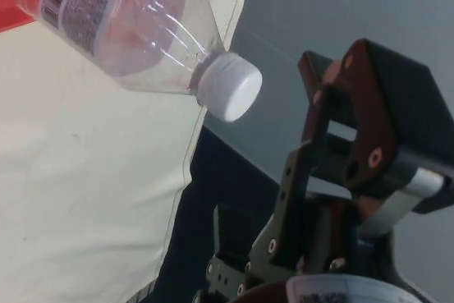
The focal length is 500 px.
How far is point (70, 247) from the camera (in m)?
0.75
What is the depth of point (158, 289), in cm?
127.9
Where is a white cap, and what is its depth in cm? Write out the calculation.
Pixel: (230, 85)
Opposite edges: (210, 111), (248, 61)
Size in pixels = sqrt((248 - 210)^2 + (111 - 61)^2) = 63 px
True size: about 3.1 cm
Distance from the camera = focal length * true size / size in pixels = 500 * 3.1 / 63 = 24.6 cm
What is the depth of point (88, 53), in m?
0.27
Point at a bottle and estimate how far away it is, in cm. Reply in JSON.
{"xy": [157, 45], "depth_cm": 24.9}
